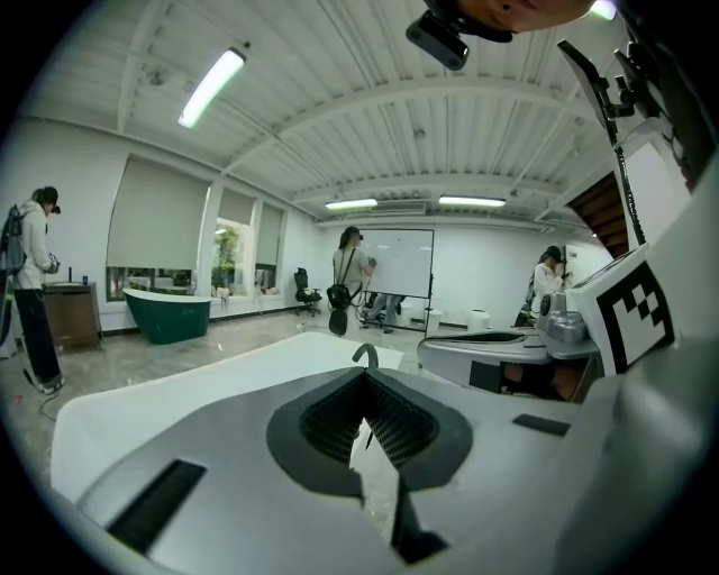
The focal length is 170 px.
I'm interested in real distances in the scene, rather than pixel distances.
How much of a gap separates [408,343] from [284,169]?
3728mm

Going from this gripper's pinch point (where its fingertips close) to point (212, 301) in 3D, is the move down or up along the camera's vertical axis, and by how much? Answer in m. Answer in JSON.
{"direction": "down", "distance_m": 0.235}

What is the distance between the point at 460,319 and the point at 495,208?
268.3 centimetres

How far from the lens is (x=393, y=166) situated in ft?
7.974

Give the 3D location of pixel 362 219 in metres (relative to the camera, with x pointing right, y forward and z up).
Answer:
(-0.006, 4.111, 1.652)

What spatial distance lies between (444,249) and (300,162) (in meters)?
3.476

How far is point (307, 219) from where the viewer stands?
443.9cm

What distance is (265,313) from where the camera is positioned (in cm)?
349.7

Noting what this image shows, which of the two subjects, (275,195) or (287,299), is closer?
(275,195)

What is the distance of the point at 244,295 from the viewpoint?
3099 millimetres

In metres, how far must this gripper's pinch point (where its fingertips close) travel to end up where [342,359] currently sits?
1.072

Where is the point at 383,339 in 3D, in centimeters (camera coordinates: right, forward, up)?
(35.2, 274.3, -91.5)

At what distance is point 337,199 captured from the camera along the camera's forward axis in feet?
11.692

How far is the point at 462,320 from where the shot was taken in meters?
3.628

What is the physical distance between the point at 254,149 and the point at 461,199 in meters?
3.280

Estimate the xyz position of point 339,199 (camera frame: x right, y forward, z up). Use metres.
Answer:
(-0.502, 3.507, 1.901)

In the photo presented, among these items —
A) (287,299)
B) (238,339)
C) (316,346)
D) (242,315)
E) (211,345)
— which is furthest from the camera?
(287,299)

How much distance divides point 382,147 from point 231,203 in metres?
2.845

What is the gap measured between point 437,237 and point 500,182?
187.5 cm

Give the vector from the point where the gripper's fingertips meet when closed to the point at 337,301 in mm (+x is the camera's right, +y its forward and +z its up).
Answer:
(-276, 1696, -125)

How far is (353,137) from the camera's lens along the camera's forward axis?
183.5cm

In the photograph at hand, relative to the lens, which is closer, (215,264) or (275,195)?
(215,264)

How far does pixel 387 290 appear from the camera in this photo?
226.8cm

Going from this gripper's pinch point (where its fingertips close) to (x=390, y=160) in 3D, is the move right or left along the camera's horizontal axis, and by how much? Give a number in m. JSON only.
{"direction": "right", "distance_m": 0.422}

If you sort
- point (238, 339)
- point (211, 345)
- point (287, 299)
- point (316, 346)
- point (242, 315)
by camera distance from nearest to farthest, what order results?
point (316, 346) → point (211, 345) → point (238, 339) → point (242, 315) → point (287, 299)

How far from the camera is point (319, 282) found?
16.299ft

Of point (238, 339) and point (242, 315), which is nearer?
point (238, 339)
